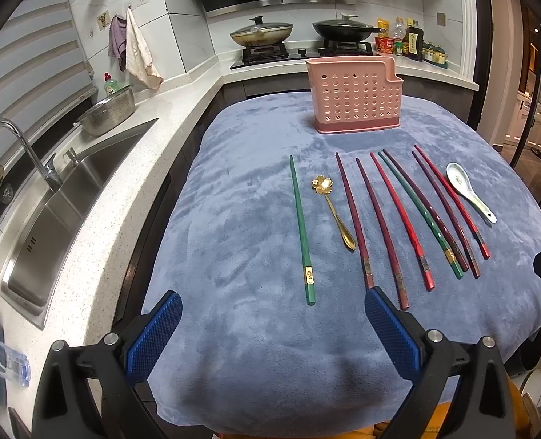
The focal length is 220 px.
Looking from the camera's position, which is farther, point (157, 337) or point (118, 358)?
point (157, 337)

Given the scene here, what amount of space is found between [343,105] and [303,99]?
23.6cm

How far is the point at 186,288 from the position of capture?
0.762ft

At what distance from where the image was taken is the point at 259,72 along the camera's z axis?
0.765 metres

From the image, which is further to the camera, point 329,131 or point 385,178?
point 329,131

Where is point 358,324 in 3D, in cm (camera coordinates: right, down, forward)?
(8.2, 9.7, 18.0)

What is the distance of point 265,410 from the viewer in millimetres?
135

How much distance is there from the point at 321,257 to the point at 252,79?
0.846 metres

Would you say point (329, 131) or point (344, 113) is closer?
point (344, 113)

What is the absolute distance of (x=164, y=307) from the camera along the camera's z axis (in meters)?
0.093

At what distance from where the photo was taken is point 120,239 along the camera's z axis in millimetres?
250

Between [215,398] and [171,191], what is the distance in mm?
359

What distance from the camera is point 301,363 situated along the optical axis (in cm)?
16.2

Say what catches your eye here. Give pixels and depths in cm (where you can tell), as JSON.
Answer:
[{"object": "white L-shaped counter", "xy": [151, 134], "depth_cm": 45.3}, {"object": "lone green chopstick", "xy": [302, 228], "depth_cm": 25.9}, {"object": "blue plush cloth", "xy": [256, 192], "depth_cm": 31.5}, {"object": "pink perforated utensil holder", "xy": [355, 96], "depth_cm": 34.5}, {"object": "steel sink", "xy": [64, 210]}, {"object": "small gold spoon", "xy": [333, 212], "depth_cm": 27.2}]

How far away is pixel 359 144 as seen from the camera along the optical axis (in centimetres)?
36.4

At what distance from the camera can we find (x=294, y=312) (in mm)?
200

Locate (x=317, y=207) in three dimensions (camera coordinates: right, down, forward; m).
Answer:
(0.060, -0.016, 0.281)

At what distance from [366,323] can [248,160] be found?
313 mm
